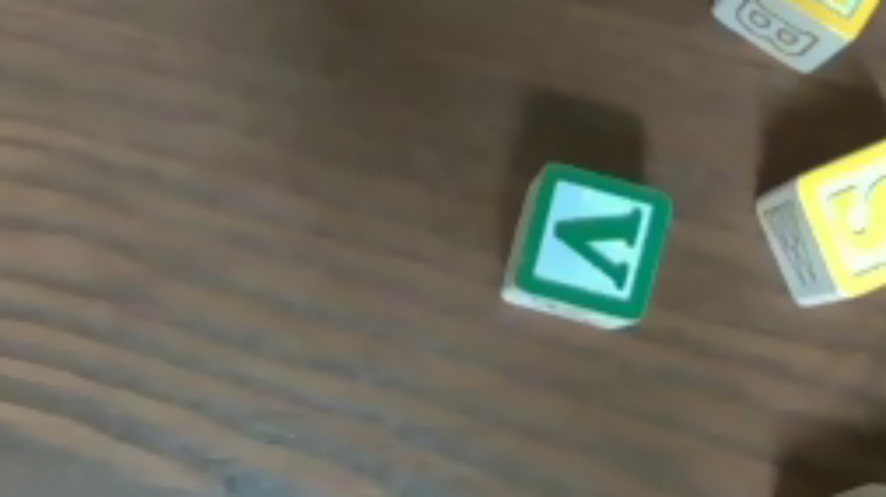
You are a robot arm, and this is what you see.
Q: Do you know how wide the green block is, in centimeters?
A: Somewhere near 3.3cm.
